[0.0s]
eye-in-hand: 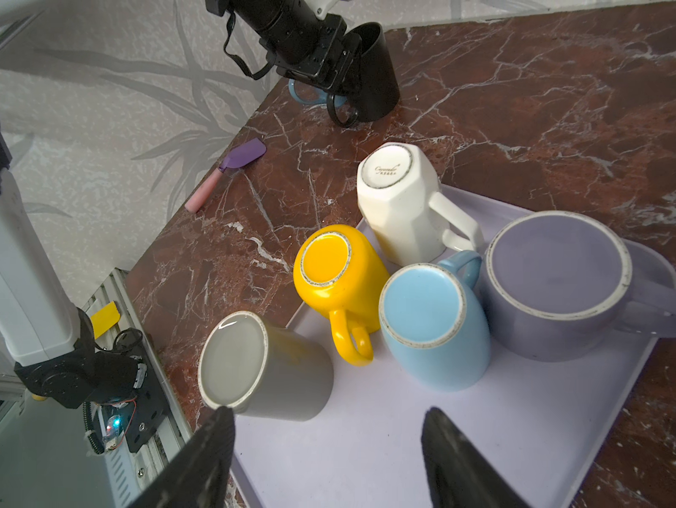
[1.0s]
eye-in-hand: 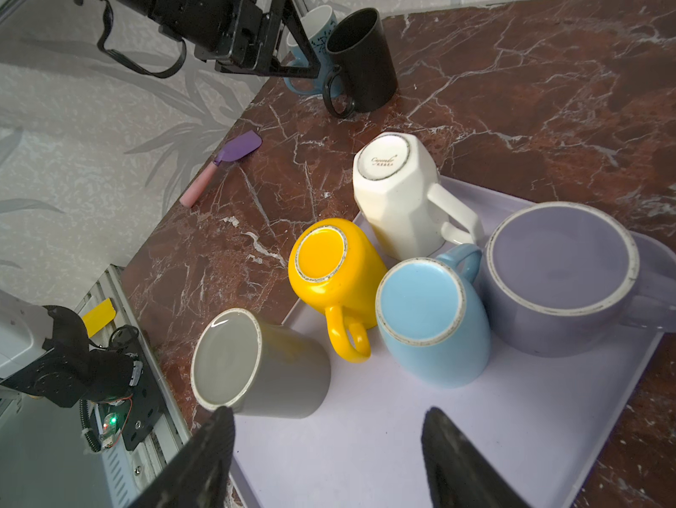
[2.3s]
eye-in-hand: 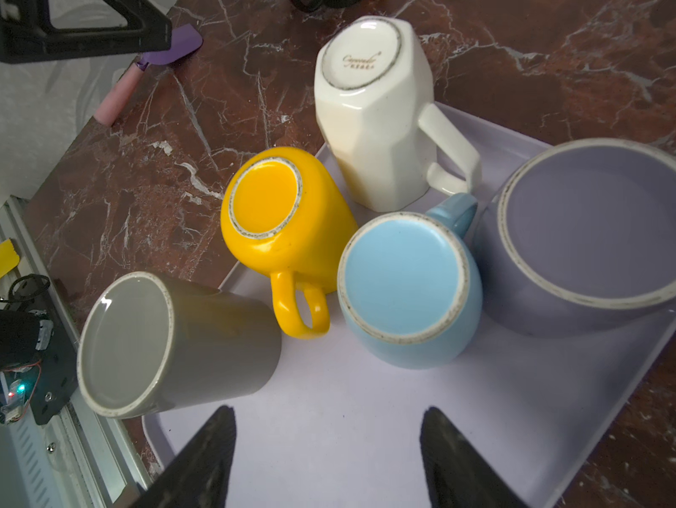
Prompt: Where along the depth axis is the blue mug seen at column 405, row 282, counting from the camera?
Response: Roughly 0.129 metres

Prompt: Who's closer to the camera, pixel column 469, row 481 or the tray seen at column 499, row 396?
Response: Pixel column 469, row 481

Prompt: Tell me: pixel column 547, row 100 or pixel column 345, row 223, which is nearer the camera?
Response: Pixel column 345, row 223

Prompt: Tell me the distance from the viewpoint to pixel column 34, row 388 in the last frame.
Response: Roughly 0.311 metres

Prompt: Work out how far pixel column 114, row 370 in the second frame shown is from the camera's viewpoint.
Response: Roughly 0.390 metres

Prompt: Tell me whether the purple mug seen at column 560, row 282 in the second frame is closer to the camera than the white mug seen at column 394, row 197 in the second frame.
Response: Yes

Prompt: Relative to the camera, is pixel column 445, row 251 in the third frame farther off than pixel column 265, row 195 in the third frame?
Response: No

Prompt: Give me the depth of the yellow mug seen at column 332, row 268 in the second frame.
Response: Roughly 0.238 metres

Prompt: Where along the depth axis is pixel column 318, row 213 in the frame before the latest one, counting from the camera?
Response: Roughly 0.415 metres

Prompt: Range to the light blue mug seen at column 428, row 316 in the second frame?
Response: Roughly 0.184 metres

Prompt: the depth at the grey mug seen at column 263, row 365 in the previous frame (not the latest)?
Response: Roughly 0.213 metres

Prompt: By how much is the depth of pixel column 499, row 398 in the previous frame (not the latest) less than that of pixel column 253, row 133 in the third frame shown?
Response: 0.101 metres

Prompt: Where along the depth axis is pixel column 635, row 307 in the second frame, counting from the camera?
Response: Roughly 0.217 metres

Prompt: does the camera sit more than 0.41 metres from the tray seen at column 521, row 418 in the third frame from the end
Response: No

